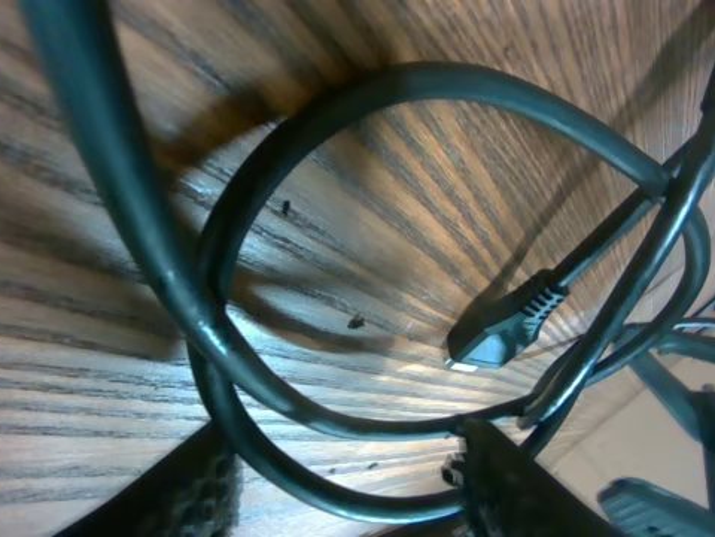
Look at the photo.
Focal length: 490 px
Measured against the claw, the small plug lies right.
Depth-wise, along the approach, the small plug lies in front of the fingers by 2.2 inches.
